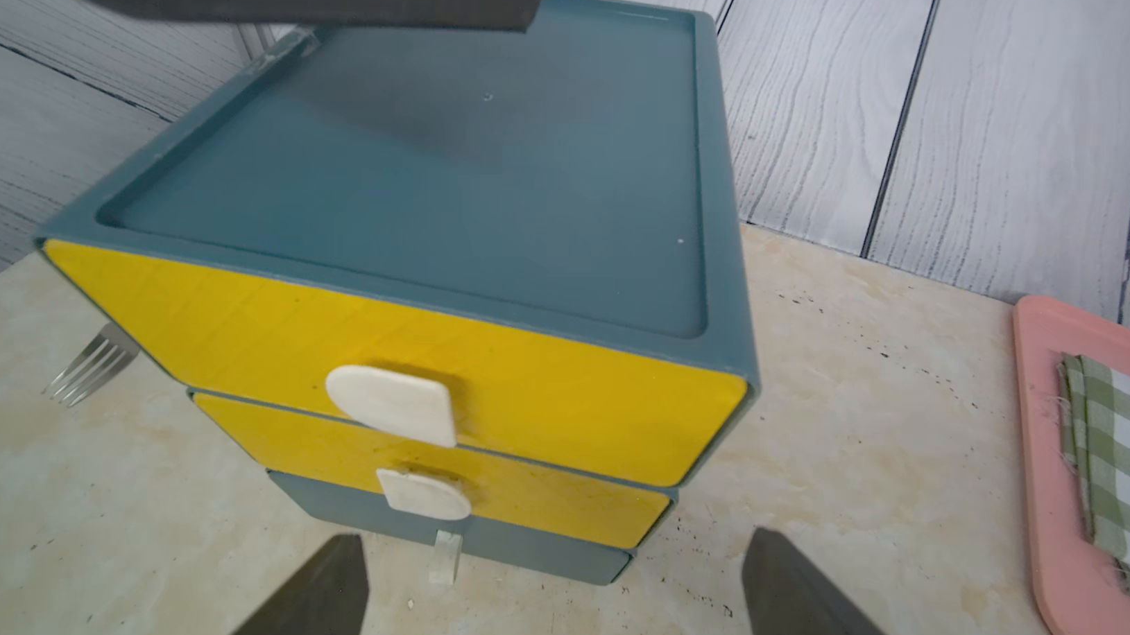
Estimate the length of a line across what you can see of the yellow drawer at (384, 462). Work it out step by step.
Real size ~ 17.9 cm
Endpoints: (219, 425), (652, 523)
Size in the image = sqrt((652 - 219)**2 + (523 - 425)**2) = 444 px
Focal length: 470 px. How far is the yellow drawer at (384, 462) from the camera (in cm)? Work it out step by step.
Depth = focal length * real size / size in the image = 470 * 17.9 / 444 = 18.9 cm
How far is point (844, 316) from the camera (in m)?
0.418
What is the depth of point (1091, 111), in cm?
34.9
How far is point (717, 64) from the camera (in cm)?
20.4
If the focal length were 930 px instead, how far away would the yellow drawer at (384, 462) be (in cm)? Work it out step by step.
Depth = focal length * real size / size in the image = 930 * 17.9 / 444 = 37.5 cm
